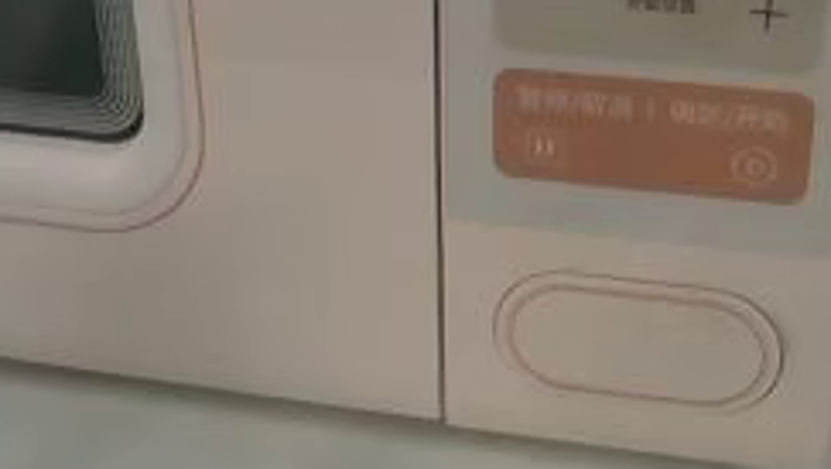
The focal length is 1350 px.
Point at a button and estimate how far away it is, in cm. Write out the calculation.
Location: (641, 344)
Edges: (496, 324), (778, 358)
Size in pixels = √((778 - 496)² + (358 - 324)²) = 284 px
Actual size ≈ 5.6 cm
Depth = focal length × actual size / size in pixels = 1350 × 5.6 / 284 = 26.6 cm
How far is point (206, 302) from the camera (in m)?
0.29
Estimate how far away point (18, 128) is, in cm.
28.6
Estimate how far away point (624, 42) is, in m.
0.24
